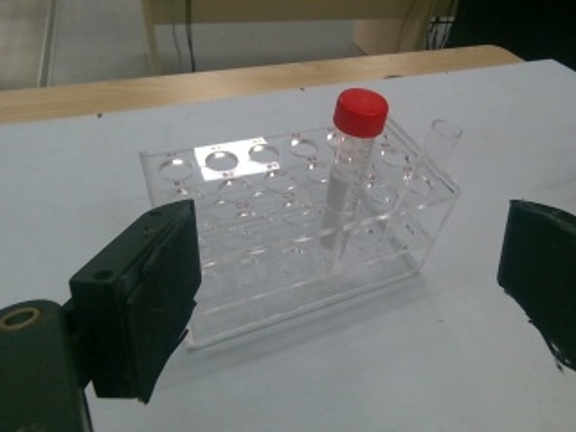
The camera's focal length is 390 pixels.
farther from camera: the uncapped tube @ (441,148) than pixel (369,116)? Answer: Yes
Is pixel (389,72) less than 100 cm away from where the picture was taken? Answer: Yes
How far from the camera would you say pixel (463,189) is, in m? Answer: 0.321
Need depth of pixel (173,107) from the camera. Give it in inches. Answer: 14.8
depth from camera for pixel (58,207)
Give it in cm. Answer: 27.7
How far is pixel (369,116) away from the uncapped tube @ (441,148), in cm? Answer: 6.1
